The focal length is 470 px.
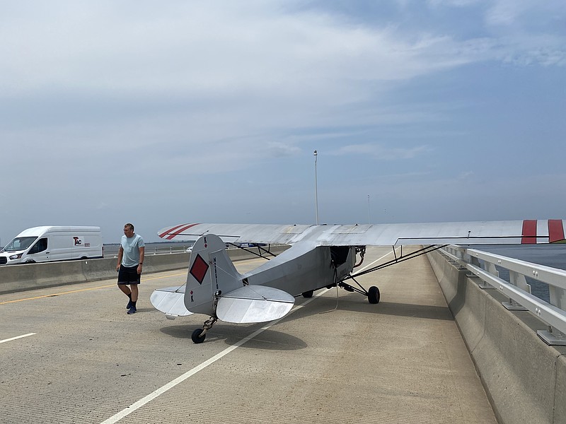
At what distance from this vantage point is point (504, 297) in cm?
647

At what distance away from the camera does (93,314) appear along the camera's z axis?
34.1 feet

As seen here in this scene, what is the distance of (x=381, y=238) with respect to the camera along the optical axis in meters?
11.0

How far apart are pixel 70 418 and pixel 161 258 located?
19656mm

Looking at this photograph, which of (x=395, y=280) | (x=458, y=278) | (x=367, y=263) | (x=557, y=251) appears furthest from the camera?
(x=557, y=251)

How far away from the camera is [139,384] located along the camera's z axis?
18.2 feet

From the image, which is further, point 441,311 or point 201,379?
point 441,311

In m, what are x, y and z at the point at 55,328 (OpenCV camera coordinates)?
(-4.29, 2.19, 8.82)

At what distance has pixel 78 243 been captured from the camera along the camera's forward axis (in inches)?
1073

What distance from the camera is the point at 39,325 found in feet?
29.9

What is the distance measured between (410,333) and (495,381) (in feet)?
12.3

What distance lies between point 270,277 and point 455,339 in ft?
11.8

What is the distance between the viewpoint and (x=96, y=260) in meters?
19.1

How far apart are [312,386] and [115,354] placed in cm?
319

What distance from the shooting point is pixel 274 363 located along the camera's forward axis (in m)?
6.45

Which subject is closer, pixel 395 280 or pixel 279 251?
pixel 395 280

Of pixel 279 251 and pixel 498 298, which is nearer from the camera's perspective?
pixel 498 298

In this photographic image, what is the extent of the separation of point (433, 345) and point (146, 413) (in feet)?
15.7

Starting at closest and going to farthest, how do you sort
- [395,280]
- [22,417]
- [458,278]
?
[22,417] → [458,278] → [395,280]

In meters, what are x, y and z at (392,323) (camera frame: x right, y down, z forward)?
(2.24, 2.28, 9.59)

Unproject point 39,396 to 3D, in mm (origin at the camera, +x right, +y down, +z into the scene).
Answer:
(-2660, 2019, 5109)

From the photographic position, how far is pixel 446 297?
41.9ft

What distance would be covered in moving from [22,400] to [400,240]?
796 cm
